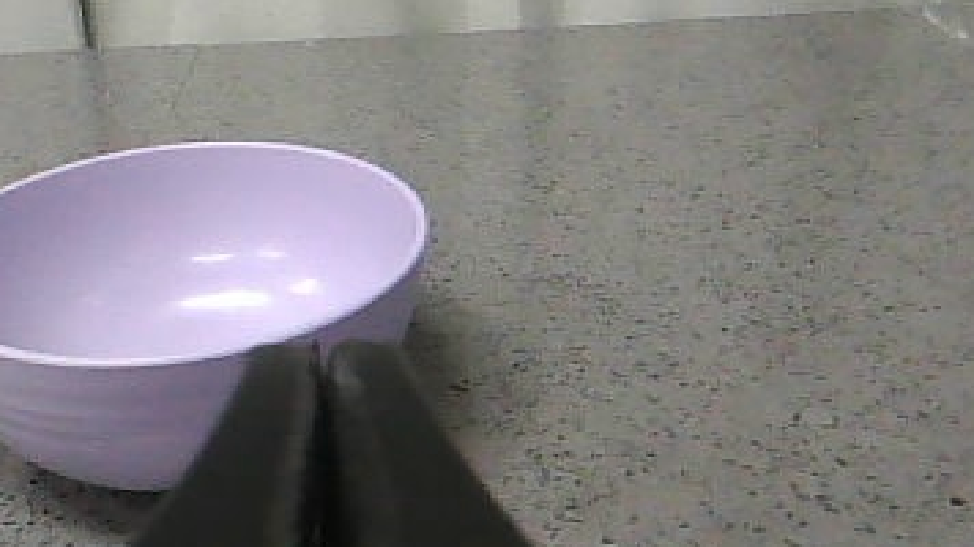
In the photo, the lavender bowl is found to the left of the gripper.
To be level with the lavender bowl, the gripper must still advance 25 cm.
